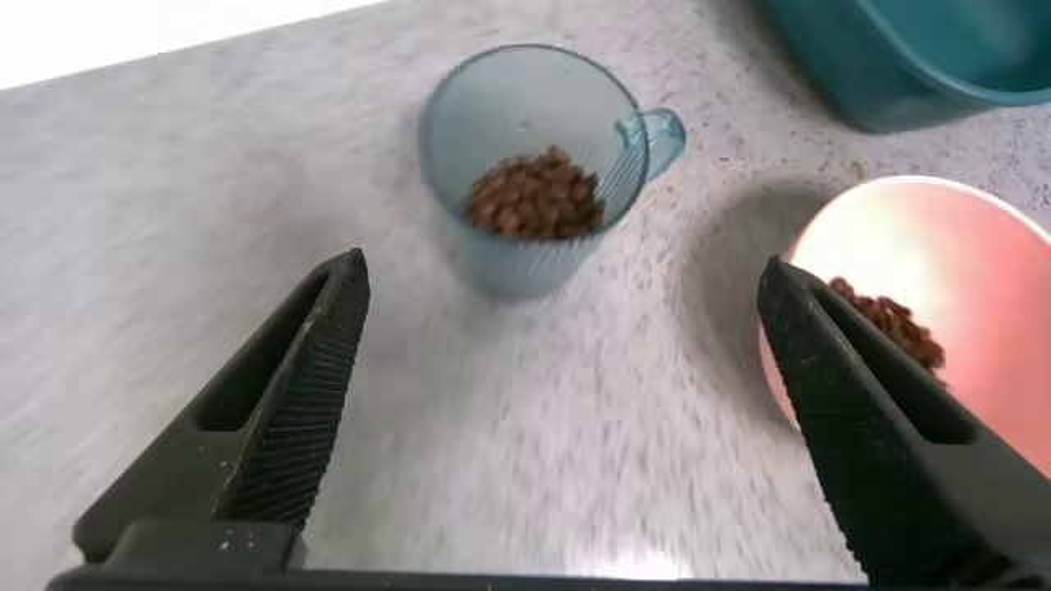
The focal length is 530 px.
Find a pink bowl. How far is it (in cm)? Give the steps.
Position in the image: (917, 237)
Endpoints: (937, 340), (1034, 224)
Span in the image = √((1034 - 937)² + (340 - 224)²) = 151 px
True span ≈ 7.1 cm
Depth = focal length · true span / span in the image = 530 · 7.1 / 151 = 24.9 cm
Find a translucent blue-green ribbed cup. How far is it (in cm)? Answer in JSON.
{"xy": [527, 97], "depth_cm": 22.6}
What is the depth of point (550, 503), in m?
0.261
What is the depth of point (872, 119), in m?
0.311
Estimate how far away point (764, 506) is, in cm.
26.9
